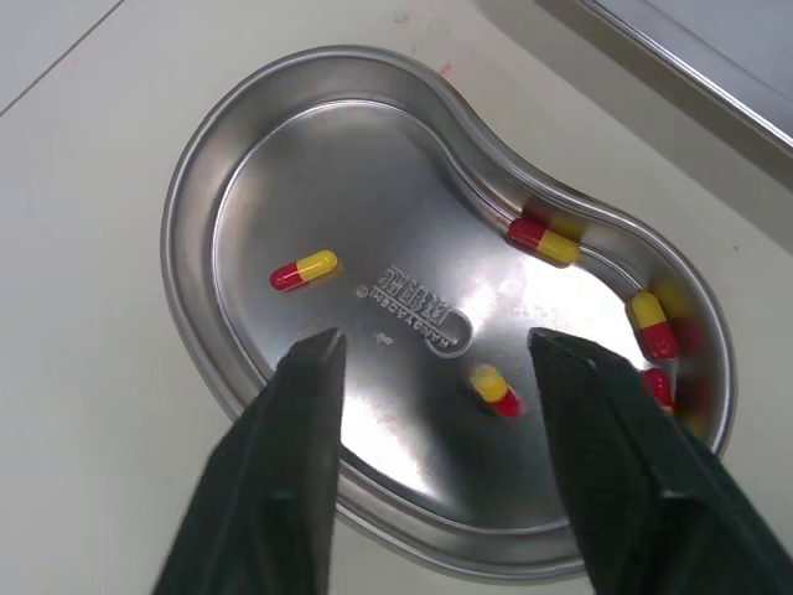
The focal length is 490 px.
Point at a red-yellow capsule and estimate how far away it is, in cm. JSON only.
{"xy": [301, 272], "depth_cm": 15.9}
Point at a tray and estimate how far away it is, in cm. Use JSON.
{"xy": [348, 151], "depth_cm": 16.7}
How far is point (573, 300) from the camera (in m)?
0.149
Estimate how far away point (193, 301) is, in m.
0.156
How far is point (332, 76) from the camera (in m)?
0.161
